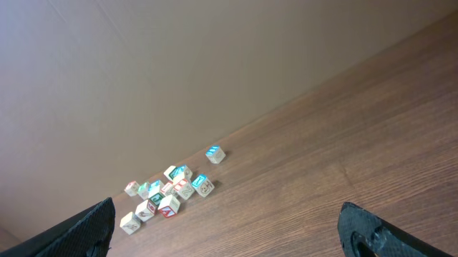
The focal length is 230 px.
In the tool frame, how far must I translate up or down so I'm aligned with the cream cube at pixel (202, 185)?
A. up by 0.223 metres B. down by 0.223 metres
B
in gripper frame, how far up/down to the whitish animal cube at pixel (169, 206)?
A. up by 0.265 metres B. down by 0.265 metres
B
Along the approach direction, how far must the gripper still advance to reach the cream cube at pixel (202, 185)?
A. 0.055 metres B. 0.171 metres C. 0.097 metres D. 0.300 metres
D
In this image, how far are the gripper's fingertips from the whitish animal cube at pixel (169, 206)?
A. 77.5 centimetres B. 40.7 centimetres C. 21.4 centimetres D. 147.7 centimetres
B
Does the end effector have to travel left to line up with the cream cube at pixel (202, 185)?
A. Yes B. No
A
